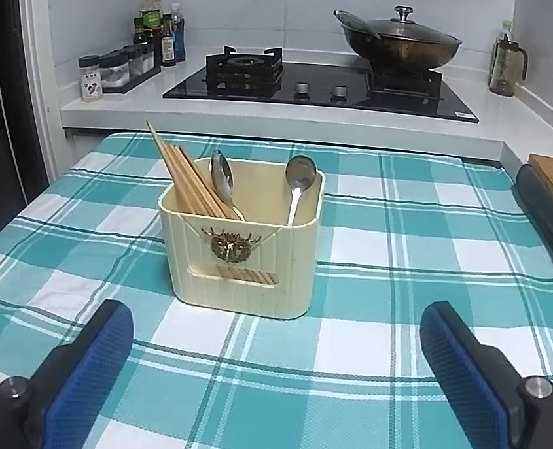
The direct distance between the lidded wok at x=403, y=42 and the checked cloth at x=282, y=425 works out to 83 centimeters.
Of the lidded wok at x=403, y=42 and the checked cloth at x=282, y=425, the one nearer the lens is the checked cloth.
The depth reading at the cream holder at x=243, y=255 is 39 centimeters.
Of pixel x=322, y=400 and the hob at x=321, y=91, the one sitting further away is the hob at x=321, y=91.
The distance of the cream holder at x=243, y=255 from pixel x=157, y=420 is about 18 centimeters.
